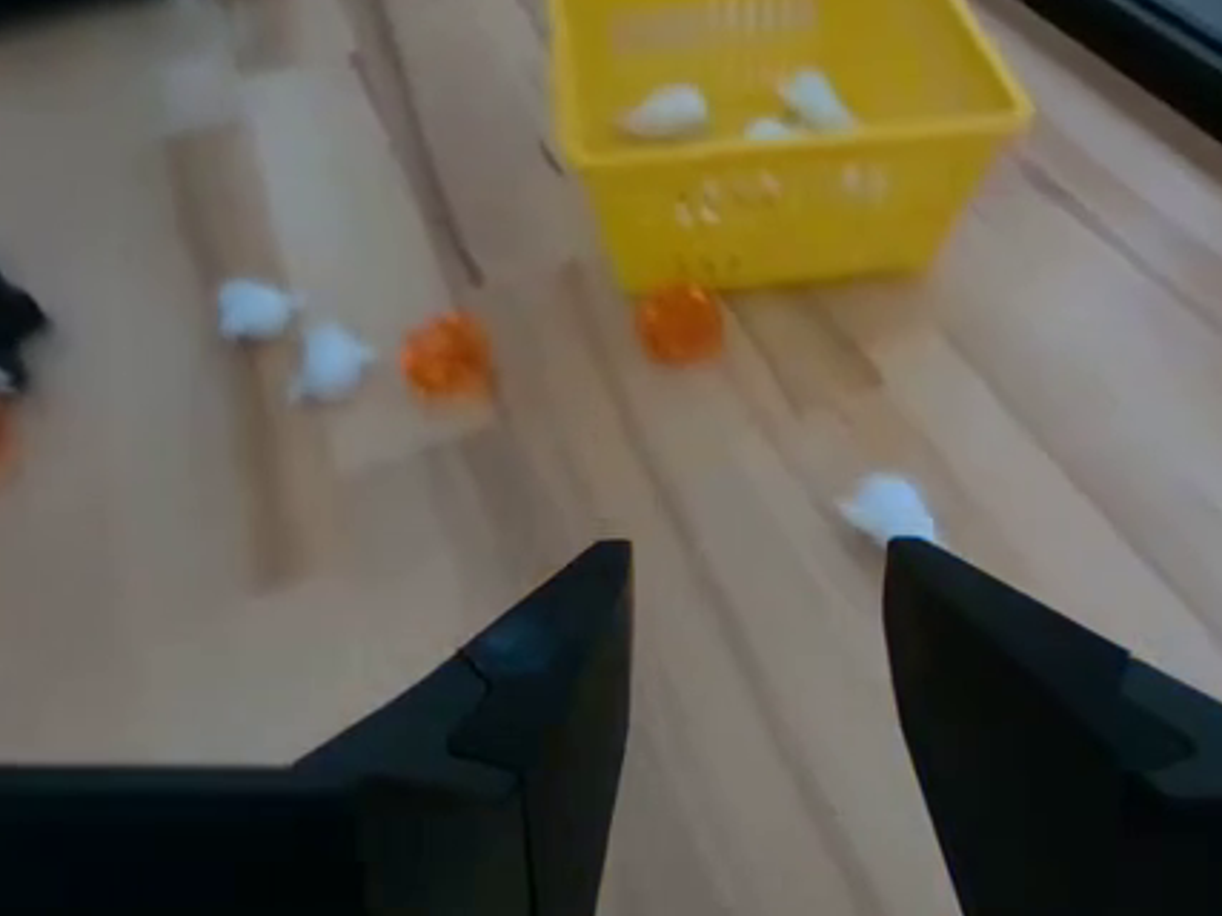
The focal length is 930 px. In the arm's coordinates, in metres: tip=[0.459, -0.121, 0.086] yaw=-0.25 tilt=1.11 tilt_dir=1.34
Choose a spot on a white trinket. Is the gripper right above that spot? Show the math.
White trinket: at (891, 508)
Going straight down, the gripper lands at: (741, 833)
Error right in the picture ≈ 0.035 m
Error up in the picture ≈ 0.064 m
Picture right, in the arm's axes = (cos(yaw), sin(yaw)) = (cos(-0.25), sin(-0.25)) = (0.969, -0.247)
Picture up, in the arm's axes = (-sin(yaw), cos(yaw)) = (0.247, 0.969)
Move = error right × picture right + error up × picture up = 0.035 × (0.969, -0.247) + 0.064 × (0.247, 0.969) = (0.050, 0.053) m
New position = tip + move = (0.459, -0.121) + (0.050, 0.053) = (0.509, -0.068) m
Distance to move = √(0.050² + 0.053²) = 0.073 m
Lined up (within 0.02 m)? 0.073 ≥ 0.02, so no
